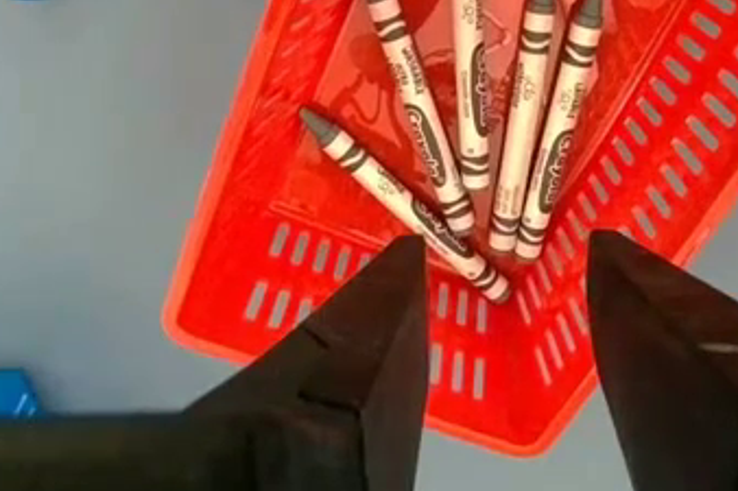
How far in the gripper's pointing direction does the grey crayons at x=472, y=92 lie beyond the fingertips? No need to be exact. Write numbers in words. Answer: ten centimetres
